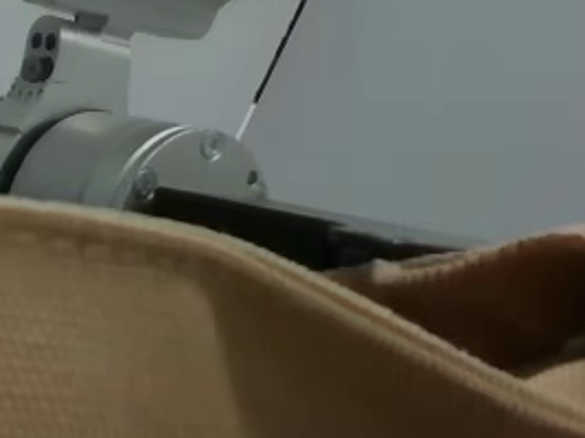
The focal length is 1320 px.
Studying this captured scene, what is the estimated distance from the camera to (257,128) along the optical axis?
3.359ft

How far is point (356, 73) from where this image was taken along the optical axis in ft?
3.20

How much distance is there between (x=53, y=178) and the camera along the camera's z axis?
0.31m

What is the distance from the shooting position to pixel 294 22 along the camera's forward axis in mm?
1047

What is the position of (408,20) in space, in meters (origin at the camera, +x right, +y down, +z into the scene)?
(0.085, -0.144, 0.961)

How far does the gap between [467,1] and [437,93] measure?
0.07 metres

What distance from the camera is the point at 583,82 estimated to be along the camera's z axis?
2.691 ft

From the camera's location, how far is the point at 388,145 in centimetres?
91.6

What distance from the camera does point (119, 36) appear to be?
0.35 meters

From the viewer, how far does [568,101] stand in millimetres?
823

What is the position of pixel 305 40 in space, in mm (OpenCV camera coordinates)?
(11, -140, 1033)

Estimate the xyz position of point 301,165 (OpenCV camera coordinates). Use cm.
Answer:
(0.7, -3.9, 96.8)

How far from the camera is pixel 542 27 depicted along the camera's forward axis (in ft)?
2.84

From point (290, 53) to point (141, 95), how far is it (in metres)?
0.14
